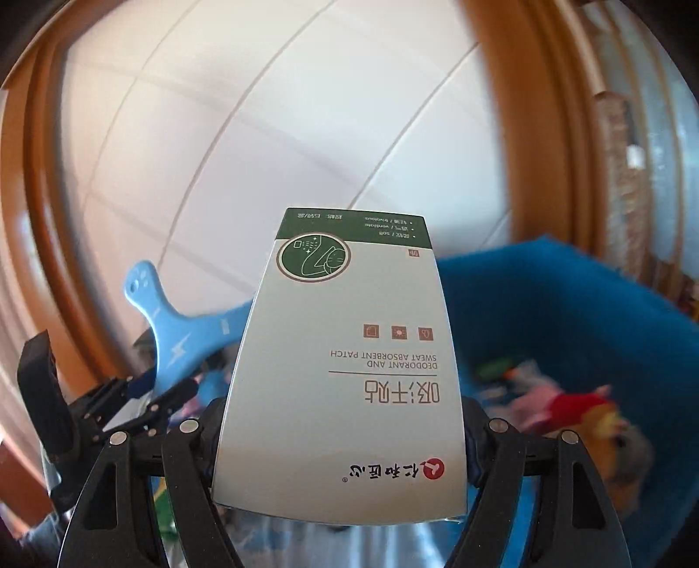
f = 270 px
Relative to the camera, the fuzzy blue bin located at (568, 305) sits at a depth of 412 millimetres.
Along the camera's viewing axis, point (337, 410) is 89 millimetres out.
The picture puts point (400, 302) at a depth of 118 millimetres.
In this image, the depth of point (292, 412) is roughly 88 millimetres.
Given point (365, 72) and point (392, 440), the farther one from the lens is point (365, 72).
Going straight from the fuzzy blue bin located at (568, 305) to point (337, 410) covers 565 millimetres.
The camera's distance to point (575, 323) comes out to 394 millimetres.
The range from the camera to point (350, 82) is 550 millimetres.
